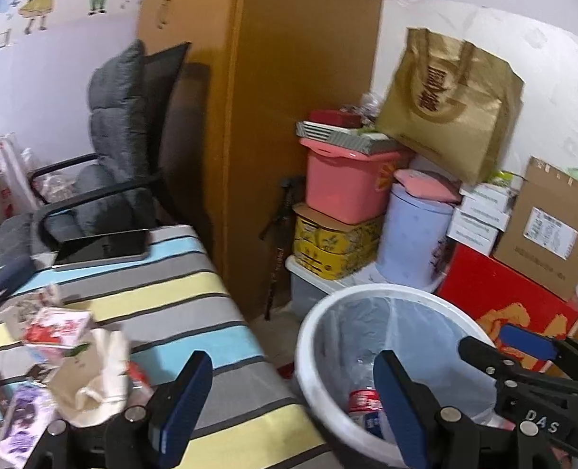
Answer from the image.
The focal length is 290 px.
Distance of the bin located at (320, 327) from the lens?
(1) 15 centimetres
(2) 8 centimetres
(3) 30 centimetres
(3)

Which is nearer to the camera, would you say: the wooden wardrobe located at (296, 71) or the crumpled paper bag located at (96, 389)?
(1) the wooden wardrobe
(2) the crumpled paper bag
(2)

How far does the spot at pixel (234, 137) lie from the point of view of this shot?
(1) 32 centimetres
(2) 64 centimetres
(2)

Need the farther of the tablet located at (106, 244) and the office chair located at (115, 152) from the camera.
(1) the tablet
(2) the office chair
(2)

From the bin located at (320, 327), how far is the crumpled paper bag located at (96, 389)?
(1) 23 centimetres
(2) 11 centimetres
(1)

